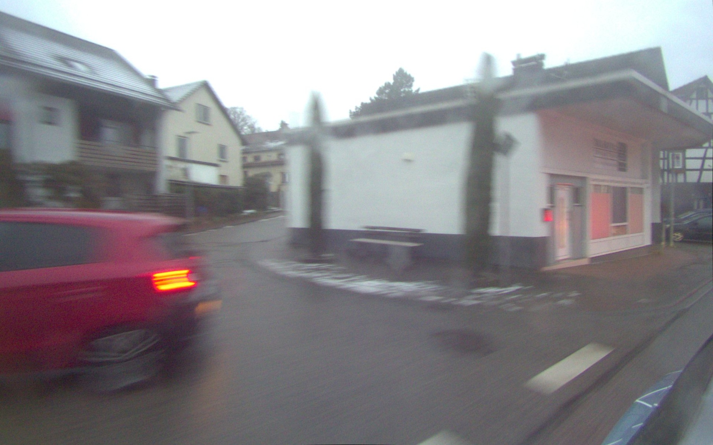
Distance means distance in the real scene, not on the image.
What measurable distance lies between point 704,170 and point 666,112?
873 inches

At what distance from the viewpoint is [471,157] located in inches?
300

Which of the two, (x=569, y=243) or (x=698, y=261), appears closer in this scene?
(x=569, y=243)

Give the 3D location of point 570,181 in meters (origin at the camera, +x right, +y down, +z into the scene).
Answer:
(6.23, -1.00, 10.51)

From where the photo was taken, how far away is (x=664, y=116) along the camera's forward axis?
35.4 ft

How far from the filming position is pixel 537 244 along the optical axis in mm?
9228

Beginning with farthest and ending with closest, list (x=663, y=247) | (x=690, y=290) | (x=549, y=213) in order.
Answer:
(x=663, y=247) → (x=549, y=213) → (x=690, y=290)

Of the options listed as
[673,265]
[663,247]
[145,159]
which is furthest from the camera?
[145,159]

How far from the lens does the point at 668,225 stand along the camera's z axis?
17335 mm

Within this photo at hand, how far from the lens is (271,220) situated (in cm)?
2350

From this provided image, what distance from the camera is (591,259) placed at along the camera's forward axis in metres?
11.0

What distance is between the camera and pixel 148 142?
21.2 m

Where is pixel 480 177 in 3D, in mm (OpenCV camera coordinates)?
(2610, -802, 7486)

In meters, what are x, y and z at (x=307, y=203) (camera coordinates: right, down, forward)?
(-1.18, -0.39, 9.75)

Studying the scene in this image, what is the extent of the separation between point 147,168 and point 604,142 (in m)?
20.2

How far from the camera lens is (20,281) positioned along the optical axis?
9.20ft

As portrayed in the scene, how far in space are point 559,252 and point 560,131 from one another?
322 centimetres

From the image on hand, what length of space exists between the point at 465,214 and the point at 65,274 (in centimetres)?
675

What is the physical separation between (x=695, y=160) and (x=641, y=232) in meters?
19.0

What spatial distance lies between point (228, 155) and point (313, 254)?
25.7 meters

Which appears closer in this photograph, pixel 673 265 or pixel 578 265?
pixel 578 265

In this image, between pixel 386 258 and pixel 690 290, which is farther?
pixel 386 258

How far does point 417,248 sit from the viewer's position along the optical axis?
35.7 ft
